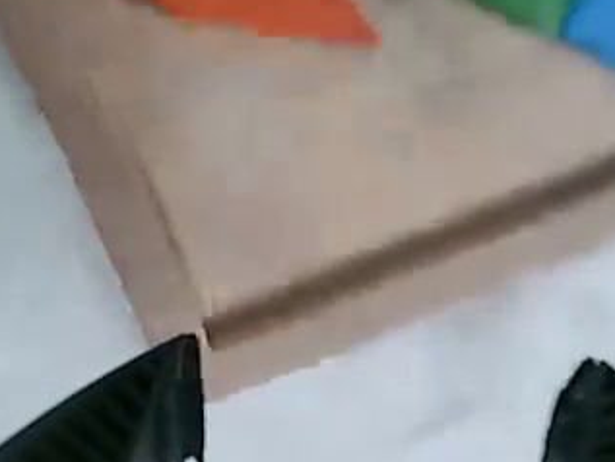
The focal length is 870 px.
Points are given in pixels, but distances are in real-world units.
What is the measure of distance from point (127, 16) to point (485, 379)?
9.8 centimetres

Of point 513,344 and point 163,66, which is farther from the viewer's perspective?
point 513,344

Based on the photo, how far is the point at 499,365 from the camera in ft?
0.58

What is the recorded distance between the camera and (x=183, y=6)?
0.14m

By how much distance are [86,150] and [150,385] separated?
5.2 cm

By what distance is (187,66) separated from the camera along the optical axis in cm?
14.7

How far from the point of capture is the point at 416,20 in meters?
0.15

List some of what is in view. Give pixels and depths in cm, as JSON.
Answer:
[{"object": "tray", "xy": [480, 266], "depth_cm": 16.8}]

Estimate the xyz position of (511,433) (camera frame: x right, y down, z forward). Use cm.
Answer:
(4.1, 4.1, 18.2)

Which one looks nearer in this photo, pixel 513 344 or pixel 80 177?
pixel 80 177

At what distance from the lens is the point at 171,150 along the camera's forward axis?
0.493ft

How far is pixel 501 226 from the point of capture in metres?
0.17

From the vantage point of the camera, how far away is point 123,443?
10.2 centimetres

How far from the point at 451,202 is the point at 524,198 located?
14 mm

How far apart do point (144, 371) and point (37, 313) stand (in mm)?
50

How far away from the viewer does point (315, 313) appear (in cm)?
16.5

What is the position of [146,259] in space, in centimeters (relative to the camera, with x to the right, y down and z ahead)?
(-2.9, 0.5, 15.6)
